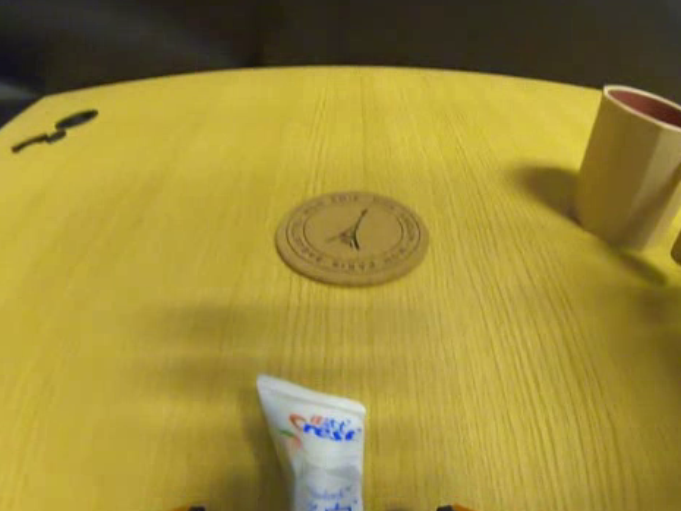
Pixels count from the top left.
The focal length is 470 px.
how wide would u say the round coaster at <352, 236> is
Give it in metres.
My estimate is 0.090 metres.
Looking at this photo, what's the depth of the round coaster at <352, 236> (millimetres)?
Its depth is about 274 millimetres.
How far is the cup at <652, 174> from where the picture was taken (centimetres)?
Approximately 22.7 centimetres.
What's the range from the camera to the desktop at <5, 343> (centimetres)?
About 22.0 centimetres from the camera.
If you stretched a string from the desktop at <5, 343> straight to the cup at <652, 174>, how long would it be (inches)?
Best guess: 15.7 inches.
